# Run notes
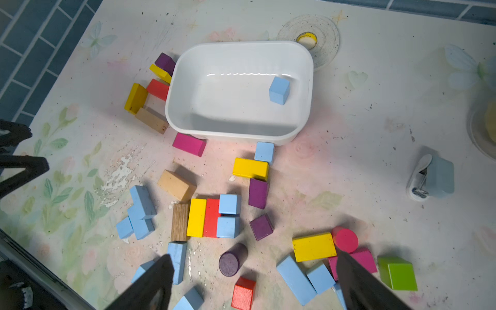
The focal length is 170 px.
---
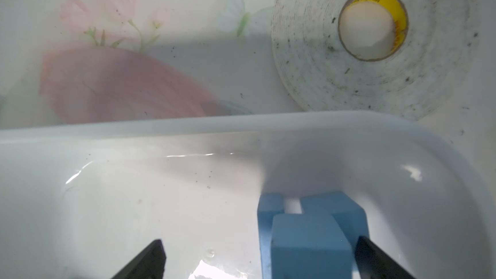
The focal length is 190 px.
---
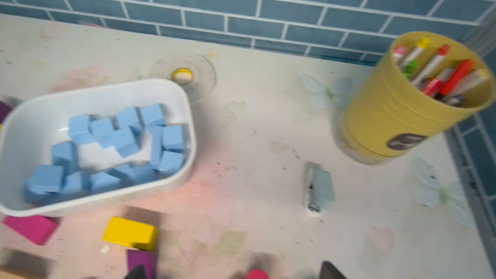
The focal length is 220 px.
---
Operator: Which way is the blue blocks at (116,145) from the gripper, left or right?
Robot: Left
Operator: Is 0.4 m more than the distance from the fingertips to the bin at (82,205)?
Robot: Yes
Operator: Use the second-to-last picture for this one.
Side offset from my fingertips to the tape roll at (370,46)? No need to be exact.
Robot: Right 0.07 m
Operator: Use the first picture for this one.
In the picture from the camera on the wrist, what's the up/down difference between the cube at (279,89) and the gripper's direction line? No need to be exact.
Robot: Up 0.05 m
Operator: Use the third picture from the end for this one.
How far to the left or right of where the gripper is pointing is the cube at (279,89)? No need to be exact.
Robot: Right 0.05 m
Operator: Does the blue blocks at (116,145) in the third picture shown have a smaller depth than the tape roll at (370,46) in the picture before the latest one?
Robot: No
